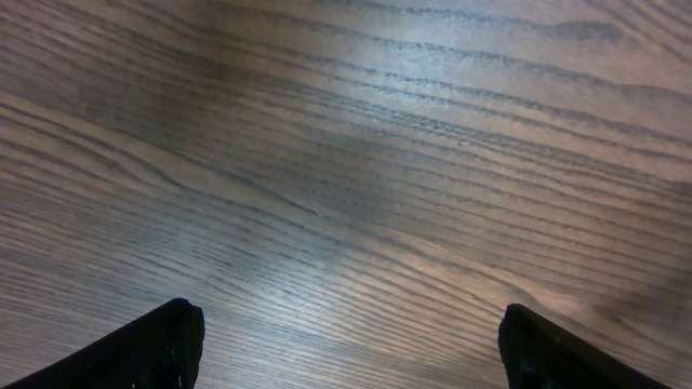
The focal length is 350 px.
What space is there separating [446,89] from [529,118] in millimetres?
42

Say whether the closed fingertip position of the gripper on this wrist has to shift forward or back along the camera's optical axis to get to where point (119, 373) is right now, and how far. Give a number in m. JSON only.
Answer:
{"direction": "back", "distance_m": 0.029}

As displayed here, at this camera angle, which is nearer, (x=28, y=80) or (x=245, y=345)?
(x=28, y=80)

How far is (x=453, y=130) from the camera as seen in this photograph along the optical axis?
0.155 meters

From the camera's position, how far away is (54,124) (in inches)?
5.52

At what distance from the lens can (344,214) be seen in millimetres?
166

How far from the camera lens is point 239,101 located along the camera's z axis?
0.143 metres

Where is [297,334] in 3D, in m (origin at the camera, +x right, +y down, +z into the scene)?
(-0.027, 0.075, 0.190)

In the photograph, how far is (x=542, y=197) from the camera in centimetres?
17.2

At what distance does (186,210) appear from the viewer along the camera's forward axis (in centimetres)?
15.8

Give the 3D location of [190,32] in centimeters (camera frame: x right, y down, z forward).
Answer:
(-6.0, -6.2, 13.3)

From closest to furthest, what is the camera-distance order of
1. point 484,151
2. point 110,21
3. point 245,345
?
point 110,21 < point 484,151 < point 245,345

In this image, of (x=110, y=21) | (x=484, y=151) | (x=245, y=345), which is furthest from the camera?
(x=245, y=345)

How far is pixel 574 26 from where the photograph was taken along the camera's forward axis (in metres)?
0.144

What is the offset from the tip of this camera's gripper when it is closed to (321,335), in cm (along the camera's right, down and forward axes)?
(-1.3, 4.3, 9.6)

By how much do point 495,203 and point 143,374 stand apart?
0.507 feet

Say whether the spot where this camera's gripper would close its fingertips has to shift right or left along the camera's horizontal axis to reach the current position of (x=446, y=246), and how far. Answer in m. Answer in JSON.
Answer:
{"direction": "right", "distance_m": 0.051}

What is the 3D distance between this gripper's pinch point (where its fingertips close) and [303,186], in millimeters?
76

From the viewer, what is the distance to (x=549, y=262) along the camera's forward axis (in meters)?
0.186

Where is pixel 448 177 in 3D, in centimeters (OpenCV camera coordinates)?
(4.7, -0.8, 16.4)

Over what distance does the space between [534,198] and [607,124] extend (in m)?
0.045

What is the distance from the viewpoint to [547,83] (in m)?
0.151

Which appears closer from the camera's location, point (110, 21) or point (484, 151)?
point (110, 21)

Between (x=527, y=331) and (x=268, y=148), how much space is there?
11.6cm

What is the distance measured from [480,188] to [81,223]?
0.184 meters

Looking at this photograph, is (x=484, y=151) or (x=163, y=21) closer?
(x=163, y=21)

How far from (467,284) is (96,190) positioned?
184 millimetres
